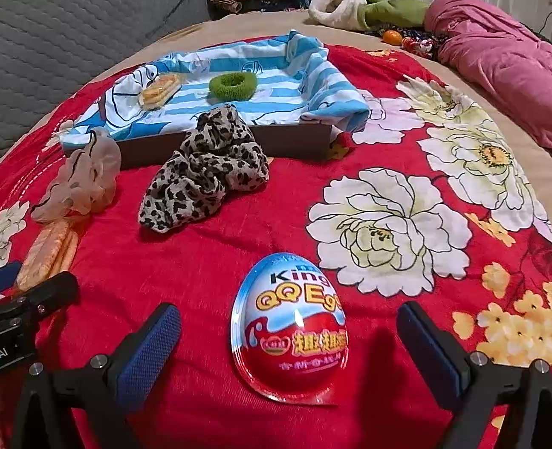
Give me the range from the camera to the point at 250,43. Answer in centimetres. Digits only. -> 34.5
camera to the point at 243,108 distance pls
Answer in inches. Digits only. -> 11.2
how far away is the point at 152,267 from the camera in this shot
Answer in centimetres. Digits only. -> 14.8
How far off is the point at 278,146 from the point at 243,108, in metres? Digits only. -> 0.105
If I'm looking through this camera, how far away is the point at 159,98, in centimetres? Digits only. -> 31.2
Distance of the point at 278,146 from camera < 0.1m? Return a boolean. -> False
